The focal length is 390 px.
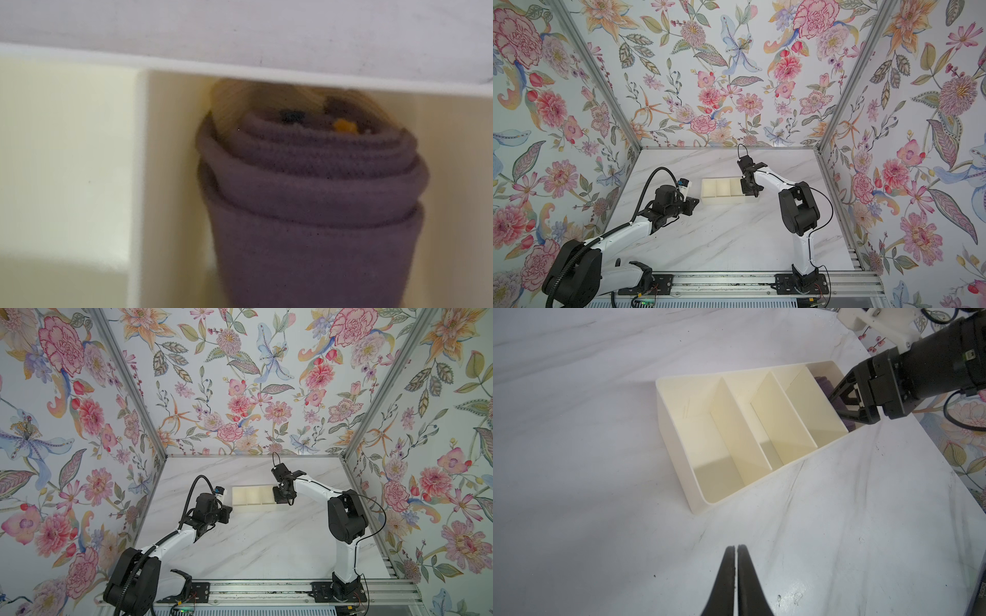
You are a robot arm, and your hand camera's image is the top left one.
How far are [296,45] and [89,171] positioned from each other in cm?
8.1

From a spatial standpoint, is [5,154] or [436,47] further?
[5,154]

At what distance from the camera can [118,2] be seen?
133mm

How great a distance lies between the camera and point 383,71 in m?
0.126

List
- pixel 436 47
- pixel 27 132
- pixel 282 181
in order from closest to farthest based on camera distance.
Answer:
1. pixel 282 181
2. pixel 436 47
3. pixel 27 132

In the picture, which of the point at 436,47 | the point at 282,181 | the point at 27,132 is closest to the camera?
the point at 282,181

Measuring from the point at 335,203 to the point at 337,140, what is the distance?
0.013m

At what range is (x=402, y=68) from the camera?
12.5 cm

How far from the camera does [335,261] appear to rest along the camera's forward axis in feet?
0.248

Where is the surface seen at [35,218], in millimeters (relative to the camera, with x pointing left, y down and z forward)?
(70, 20, 148)

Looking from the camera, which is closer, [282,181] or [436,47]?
[282,181]

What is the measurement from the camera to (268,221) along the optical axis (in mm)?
77

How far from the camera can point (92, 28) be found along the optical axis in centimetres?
13.5

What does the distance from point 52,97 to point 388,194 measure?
0.377 ft

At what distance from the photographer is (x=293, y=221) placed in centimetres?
7.7

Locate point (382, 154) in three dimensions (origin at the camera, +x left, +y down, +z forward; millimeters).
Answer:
(-29, 0, 78)

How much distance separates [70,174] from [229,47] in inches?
2.65

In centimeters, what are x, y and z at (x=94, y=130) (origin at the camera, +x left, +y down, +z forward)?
(5.0, -0.8, 14.0)

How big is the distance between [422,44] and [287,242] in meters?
0.087

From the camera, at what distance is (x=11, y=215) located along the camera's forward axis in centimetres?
14.8

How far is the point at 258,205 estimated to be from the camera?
0.078m

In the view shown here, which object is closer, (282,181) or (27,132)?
(282,181)

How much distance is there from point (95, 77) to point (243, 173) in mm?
81
